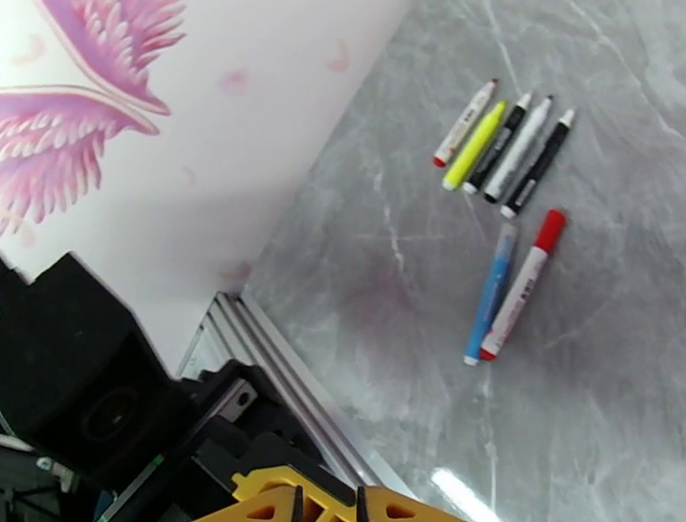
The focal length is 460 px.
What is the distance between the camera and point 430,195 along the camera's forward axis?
509 mm

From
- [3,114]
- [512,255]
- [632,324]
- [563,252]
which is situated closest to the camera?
[632,324]

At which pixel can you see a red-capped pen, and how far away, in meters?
(523, 285), 0.371 meters

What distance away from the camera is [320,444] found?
467 millimetres

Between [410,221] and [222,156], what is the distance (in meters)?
0.345

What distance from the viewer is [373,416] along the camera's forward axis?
17.73 inches

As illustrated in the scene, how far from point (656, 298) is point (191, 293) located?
690 mm

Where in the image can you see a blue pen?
(490, 292)

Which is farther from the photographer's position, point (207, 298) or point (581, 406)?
point (207, 298)

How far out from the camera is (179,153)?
66.4 centimetres

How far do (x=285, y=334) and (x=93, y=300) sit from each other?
0.523 m

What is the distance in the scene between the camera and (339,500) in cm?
12.6

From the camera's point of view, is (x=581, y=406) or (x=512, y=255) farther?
(x=512, y=255)

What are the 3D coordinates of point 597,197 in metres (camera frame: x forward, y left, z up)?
(0.357, -0.227, 0.058)

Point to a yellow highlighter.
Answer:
(475,146)

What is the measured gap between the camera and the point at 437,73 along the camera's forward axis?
578 mm

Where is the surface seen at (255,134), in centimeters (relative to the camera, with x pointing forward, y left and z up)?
(70.9, 14.0, 20.5)

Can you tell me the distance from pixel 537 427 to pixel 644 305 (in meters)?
0.130

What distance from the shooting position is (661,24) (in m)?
0.338

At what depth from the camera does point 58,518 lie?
7.192 feet
